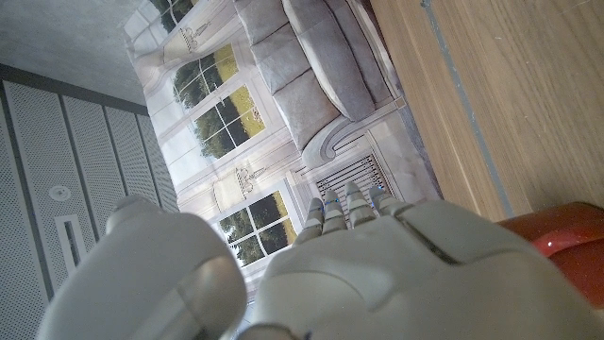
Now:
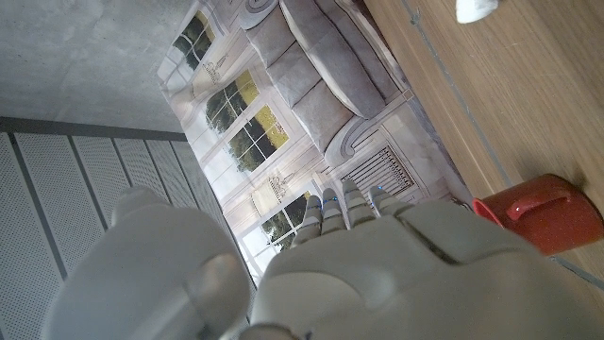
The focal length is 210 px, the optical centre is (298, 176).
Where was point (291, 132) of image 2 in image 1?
[268, 121]
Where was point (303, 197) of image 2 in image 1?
[272, 197]
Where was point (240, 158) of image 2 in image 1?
[206, 141]
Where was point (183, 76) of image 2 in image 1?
[155, 37]
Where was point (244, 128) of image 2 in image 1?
[216, 108]
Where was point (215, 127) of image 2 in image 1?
[182, 100]
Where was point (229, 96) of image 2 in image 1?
[204, 69]
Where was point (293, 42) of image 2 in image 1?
[286, 23]
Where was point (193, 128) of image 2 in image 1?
[157, 98]
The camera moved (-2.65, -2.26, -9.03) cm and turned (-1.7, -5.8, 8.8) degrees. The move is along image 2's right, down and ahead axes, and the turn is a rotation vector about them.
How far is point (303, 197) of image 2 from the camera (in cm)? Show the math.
Match in image 1: (272, 197)
Lens distortion: small
Corrected for the turn = (272, 197) rotated by (1.7, 5.8, -8.8) degrees = (296, 193)
Shift in x = 296 - 303 = -7 px, too small to triangulate
Estimated depth ~ 77.8 cm
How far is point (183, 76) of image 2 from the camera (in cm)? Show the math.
Match in image 1: (155, 37)
Lens distortion: small, but non-square pixels can throw off triangulation
Estimated depth ~ 98.0 cm
